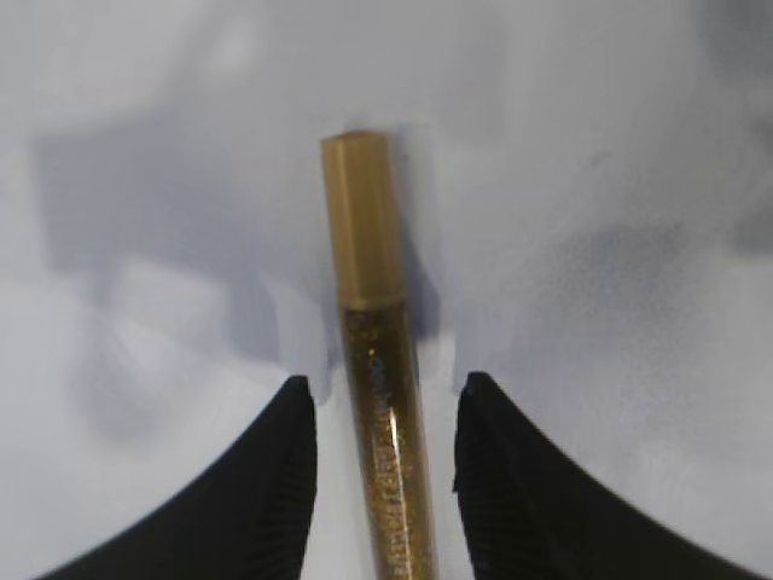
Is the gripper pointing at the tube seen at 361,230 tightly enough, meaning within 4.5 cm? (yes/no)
Yes.
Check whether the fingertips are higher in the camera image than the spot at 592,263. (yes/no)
No.
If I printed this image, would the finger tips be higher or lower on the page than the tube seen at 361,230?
Lower.
